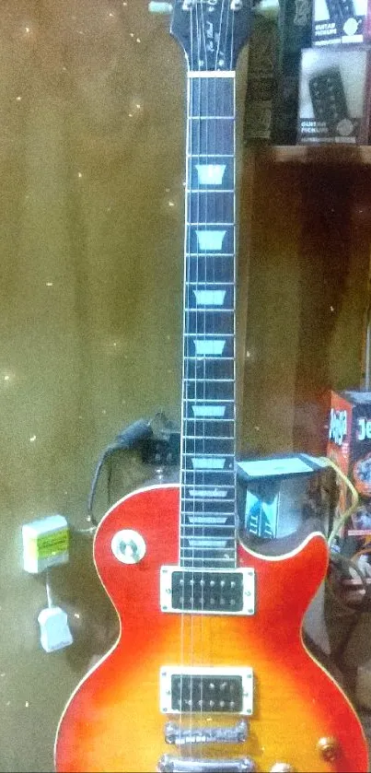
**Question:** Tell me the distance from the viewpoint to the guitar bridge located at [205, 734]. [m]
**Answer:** 1.20m

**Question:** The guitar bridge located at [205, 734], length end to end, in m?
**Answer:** 0.08m

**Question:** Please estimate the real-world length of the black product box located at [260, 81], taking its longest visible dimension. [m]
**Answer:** 0.13m

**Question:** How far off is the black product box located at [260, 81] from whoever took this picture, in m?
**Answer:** 1.28m

